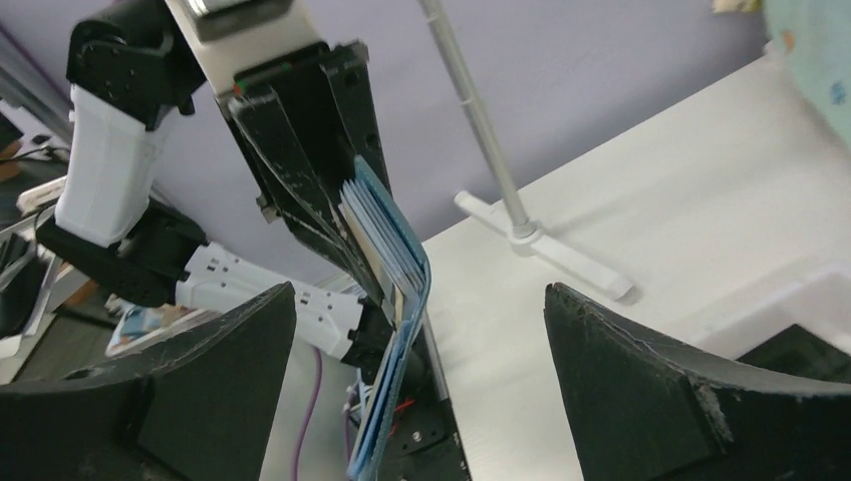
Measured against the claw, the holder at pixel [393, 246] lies left.
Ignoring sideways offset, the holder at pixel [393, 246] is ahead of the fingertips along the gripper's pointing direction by 4 cm.
